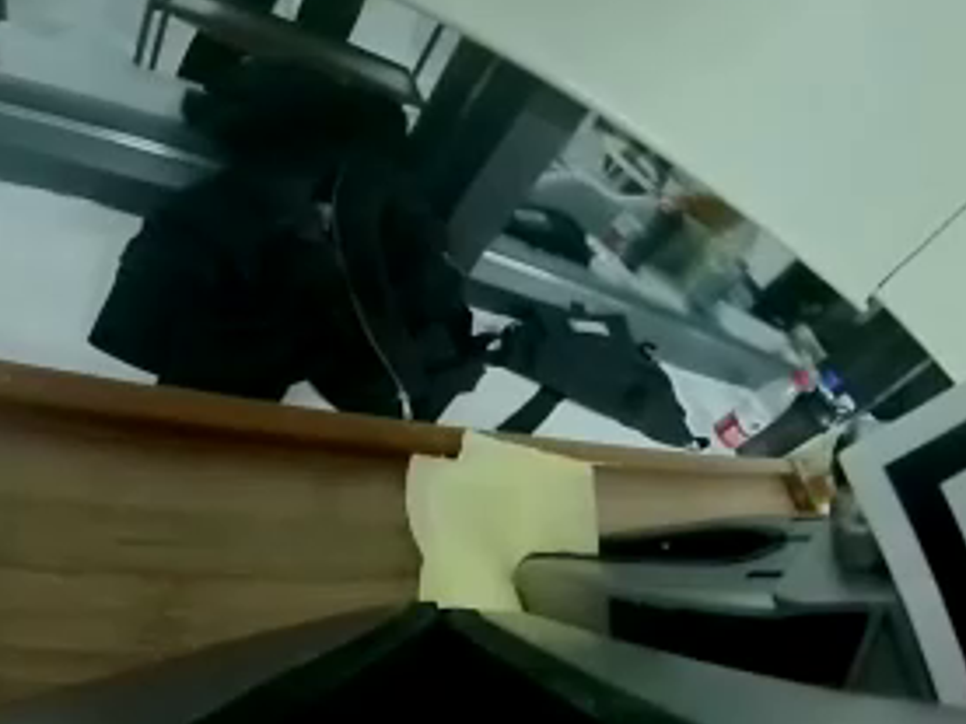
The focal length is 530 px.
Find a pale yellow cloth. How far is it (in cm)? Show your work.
Position in the image: (498, 505)
Edge pixels: (411, 522), (596, 522)
Apparent size = 596 − 411 = 185 px
True size ≈ 6.9 cm
Distance = focal length × true size / apparent size = 530 × 6.9 / 185 = 19.8 cm
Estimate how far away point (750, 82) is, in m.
0.490
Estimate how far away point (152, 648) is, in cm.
12.6
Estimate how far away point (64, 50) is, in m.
0.707
